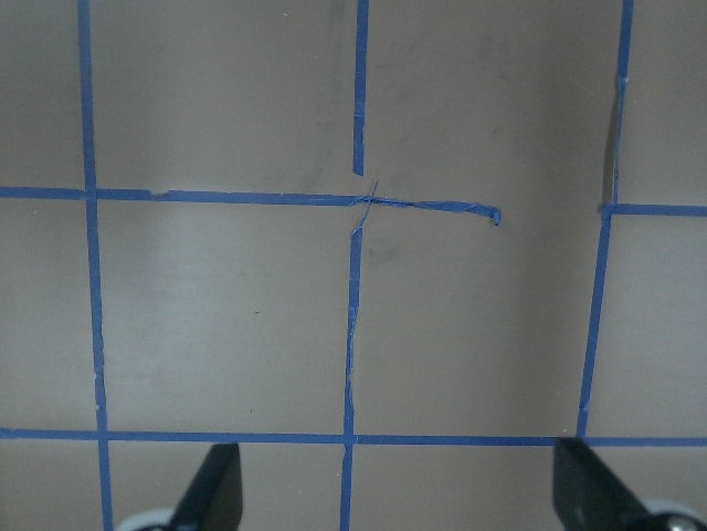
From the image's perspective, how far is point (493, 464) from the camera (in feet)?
1.732

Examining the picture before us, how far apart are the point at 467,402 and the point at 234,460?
0.412m

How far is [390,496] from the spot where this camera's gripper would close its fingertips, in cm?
41.2

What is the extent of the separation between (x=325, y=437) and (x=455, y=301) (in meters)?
0.189

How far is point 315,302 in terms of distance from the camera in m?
0.493

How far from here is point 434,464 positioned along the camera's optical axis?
1.726 ft

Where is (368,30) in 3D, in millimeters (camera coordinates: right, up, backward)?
(12, 209, -452)

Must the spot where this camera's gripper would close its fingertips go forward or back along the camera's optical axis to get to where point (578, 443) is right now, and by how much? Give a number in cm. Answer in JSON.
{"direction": "back", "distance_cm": 2.0}

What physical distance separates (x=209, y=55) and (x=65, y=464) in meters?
0.422

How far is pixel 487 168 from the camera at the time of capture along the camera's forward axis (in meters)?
0.476

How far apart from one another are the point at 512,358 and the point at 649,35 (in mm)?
322

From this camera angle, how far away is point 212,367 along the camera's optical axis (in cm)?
50.2

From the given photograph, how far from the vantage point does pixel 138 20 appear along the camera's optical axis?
0.445 metres

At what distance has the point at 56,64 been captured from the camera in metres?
0.450

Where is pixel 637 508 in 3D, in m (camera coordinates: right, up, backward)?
(0.061, -0.052, -0.110)

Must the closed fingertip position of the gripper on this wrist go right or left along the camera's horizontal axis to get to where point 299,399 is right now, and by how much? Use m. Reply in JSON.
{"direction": "left", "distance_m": 0.067}

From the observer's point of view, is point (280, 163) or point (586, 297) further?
point (586, 297)

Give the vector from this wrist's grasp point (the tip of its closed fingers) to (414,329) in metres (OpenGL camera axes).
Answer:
(0.046, -0.003, -0.340)

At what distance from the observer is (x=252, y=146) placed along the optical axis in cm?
46.6

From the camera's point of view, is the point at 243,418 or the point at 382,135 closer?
the point at 382,135

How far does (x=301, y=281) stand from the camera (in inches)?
19.26

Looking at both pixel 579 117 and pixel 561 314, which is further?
pixel 561 314

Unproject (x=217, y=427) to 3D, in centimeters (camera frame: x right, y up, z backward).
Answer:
(-13.8, -16.0, -51.2)

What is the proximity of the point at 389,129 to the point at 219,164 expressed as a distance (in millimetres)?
158

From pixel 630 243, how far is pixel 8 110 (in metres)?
0.587
